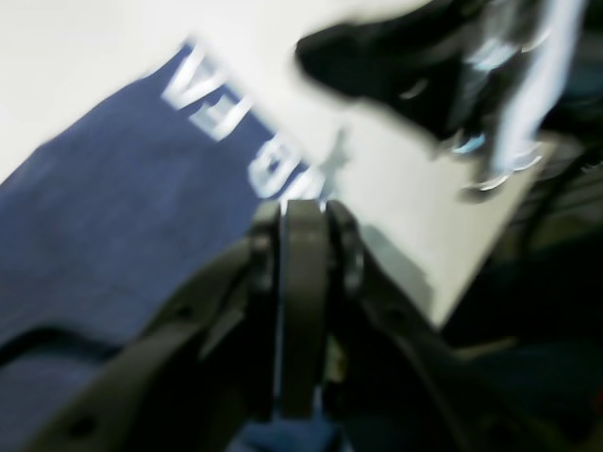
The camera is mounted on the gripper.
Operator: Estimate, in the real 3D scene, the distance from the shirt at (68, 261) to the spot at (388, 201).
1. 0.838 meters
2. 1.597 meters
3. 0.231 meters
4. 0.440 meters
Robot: 3
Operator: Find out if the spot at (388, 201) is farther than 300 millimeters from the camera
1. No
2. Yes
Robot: 2
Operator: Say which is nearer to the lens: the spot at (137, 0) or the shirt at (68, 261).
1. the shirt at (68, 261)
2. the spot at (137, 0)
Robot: 1
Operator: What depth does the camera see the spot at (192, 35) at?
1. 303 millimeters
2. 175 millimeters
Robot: 1
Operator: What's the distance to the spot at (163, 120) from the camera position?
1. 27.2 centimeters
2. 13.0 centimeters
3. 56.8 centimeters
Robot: 1
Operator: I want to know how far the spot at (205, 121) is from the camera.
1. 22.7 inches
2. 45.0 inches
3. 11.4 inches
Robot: 3
